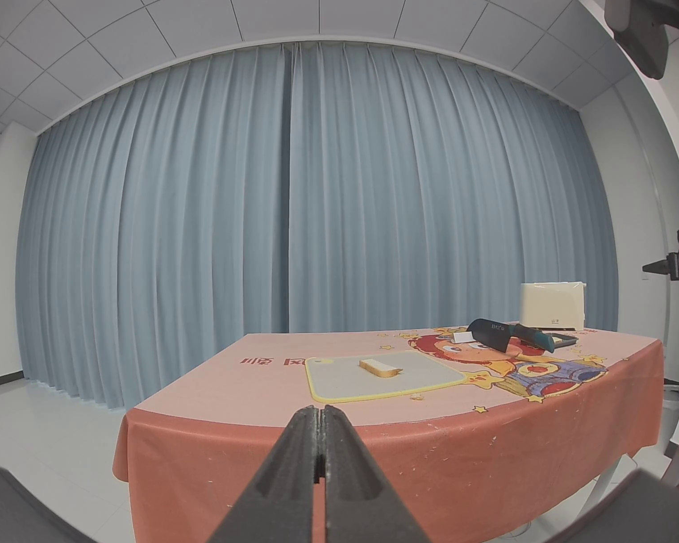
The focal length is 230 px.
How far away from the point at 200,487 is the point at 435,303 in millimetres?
1381

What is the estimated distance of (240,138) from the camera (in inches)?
51.50

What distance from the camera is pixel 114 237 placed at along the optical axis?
118.0 centimetres

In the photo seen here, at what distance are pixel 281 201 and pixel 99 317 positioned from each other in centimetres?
156.8

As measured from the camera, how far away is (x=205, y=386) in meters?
0.300

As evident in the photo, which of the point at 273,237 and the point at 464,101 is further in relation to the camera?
the point at 464,101

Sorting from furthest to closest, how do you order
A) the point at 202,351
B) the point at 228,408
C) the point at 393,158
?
1. the point at 393,158
2. the point at 202,351
3. the point at 228,408

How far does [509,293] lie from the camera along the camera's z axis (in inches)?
55.79

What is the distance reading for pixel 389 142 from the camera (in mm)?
1402

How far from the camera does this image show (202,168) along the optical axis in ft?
4.219

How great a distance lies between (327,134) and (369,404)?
58.79 inches

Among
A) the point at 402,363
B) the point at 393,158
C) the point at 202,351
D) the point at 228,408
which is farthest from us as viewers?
the point at 393,158

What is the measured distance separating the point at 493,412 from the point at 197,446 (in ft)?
1.130

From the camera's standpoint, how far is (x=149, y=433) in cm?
17.5

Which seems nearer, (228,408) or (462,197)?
(228,408)

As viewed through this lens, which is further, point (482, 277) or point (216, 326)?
point (482, 277)

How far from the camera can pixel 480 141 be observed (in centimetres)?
147.8

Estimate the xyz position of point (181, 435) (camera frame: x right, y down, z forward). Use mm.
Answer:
(-170, 177, 181)

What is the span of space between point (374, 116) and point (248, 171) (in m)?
0.907

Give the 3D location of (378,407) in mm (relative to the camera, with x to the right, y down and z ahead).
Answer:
(53, 170, 264)

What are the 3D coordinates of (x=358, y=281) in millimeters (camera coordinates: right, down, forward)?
(105, 55, 1313)

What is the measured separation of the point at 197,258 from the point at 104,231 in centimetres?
84.7

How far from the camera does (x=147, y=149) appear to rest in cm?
124.1
